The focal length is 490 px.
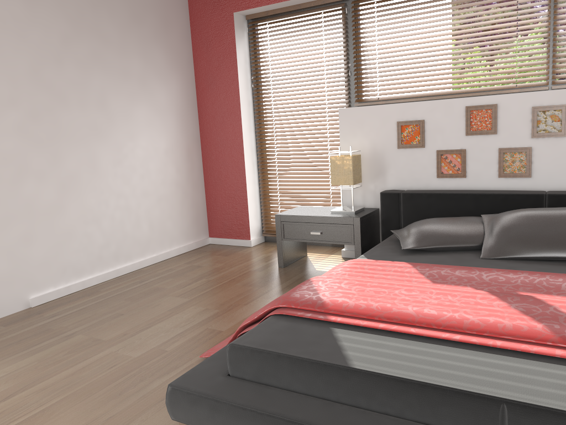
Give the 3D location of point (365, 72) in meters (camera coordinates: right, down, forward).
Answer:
(0.67, -1.14, 3.98)

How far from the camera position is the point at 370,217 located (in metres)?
3.60

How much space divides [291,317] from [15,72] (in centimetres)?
248

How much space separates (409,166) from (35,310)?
9.12 feet

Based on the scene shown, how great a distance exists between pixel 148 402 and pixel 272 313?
24.4 inches

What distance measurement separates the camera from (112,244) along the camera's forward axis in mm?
3852

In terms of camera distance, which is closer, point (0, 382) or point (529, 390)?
point (529, 390)

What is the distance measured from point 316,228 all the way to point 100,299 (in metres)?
1.60

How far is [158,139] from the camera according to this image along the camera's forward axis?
4.24 m

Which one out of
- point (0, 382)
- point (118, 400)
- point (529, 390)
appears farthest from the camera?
point (0, 382)

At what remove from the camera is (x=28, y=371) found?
2.34 m

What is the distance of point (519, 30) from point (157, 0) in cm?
288

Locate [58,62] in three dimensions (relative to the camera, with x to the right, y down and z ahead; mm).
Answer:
(-1560, -1042, 3402)

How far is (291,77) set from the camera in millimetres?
4326

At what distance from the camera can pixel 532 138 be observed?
3.20 meters

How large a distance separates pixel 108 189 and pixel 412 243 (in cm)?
234

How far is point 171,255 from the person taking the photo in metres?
4.39

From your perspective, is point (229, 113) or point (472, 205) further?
point (229, 113)

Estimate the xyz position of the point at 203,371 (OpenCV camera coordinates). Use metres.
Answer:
(-0.30, 0.59, 1.83)

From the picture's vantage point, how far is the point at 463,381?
4.63 ft

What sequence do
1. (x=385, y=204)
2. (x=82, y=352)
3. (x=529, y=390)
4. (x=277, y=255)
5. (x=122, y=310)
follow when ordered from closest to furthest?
(x=529, y=390), (x=82, y=352), (x=122, y=310), (x=385, y=204), (x=277, y=255)

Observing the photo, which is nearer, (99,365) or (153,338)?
(99,365)

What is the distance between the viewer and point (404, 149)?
364cm
